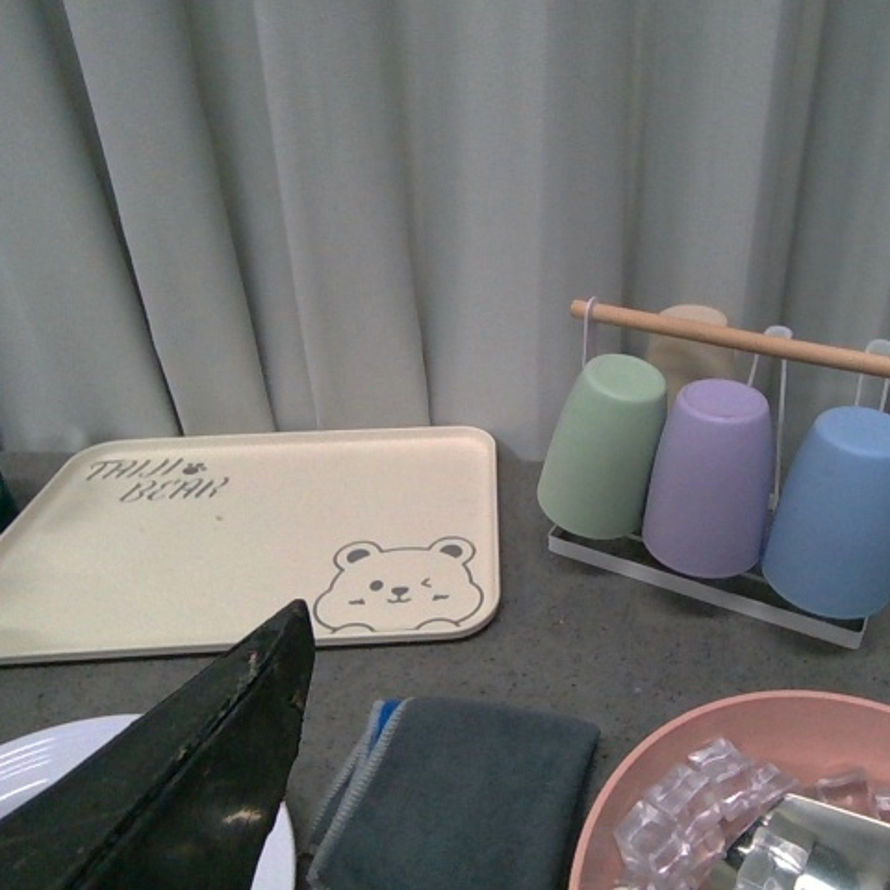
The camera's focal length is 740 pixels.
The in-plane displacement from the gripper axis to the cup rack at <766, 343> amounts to 0.139 m right and 0.110 m down.
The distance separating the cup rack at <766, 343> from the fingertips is 0.420 m.
